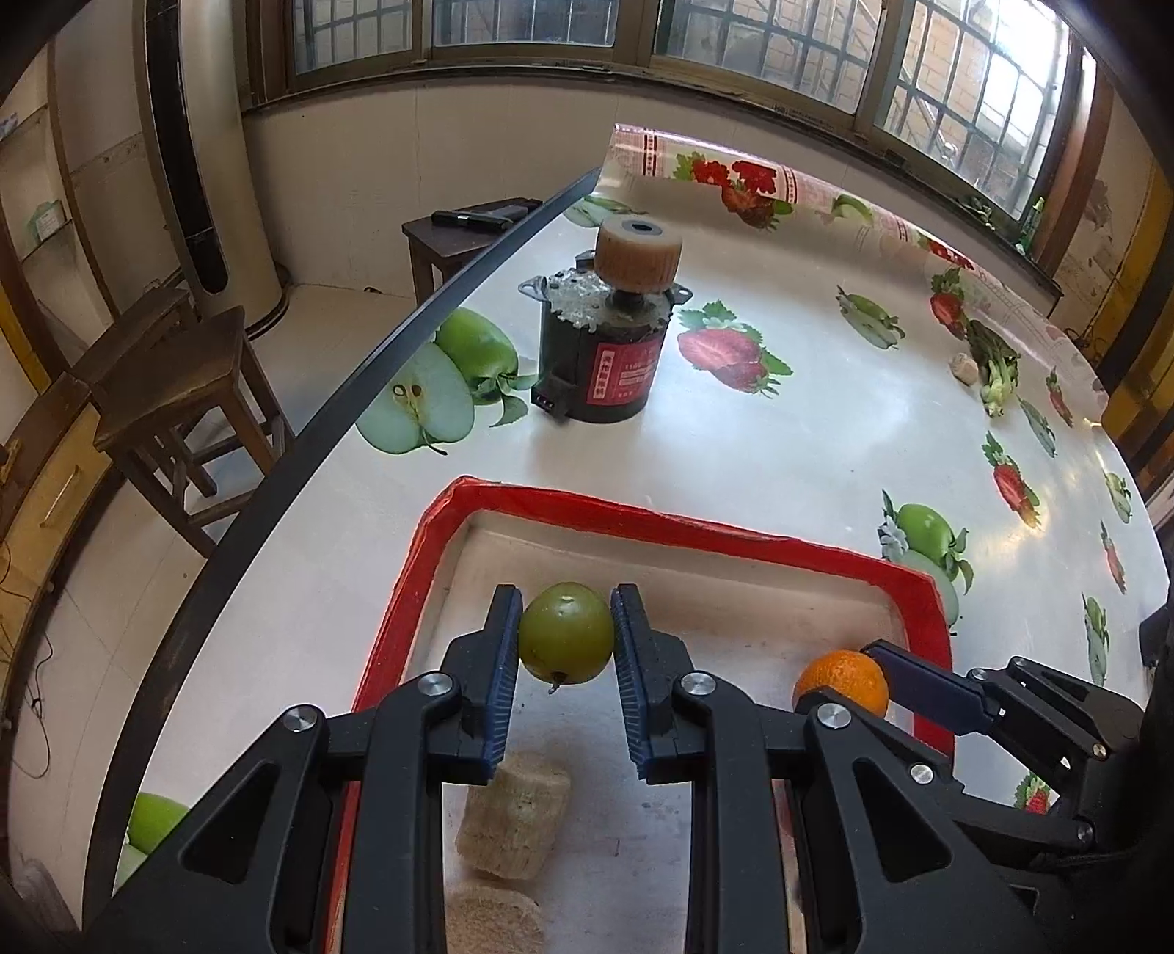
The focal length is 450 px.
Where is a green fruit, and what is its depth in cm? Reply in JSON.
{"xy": [564, 630], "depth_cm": 10.4}
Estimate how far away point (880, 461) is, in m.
0.218
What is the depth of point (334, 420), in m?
0.179
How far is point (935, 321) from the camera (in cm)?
35.0
